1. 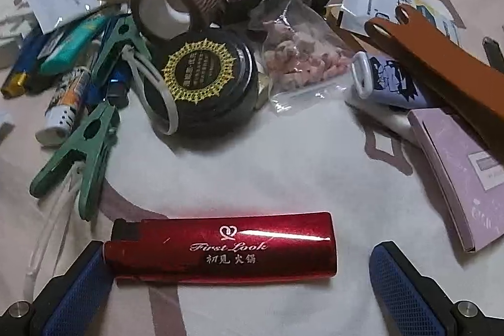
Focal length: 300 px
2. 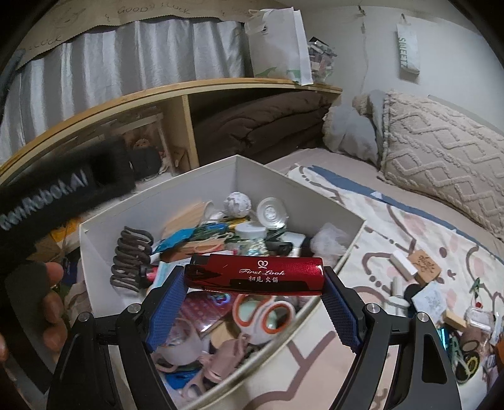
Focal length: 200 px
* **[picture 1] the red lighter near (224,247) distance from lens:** 9.1 cm.
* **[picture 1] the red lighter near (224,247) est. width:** 2.2 cm.
